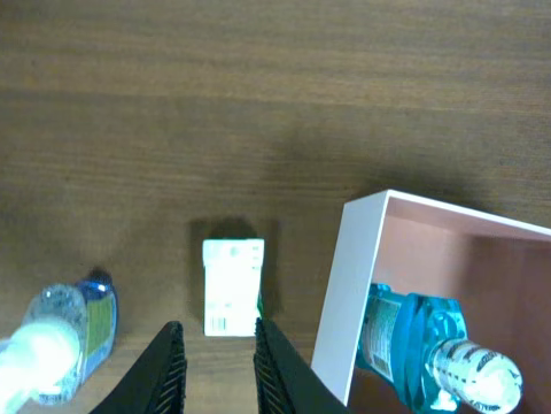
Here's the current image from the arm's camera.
Q: lateral offset of the teal Listerine mouthwash bottle located at (441, 369) from the end effector's fingertips. Answer in cm. -> 12.9 cm right
How far ahead, along the approach direction, is the teal Listerine mouthwash bottle located at (441, 369) from the gripper fingers (cm)? -> 8.3 cm
The teal Listerine mouthwash bottle located at (441, 369): how far above or below the gripper axis, as the wrist camera sees it (cm)? -> 10.8 cm down
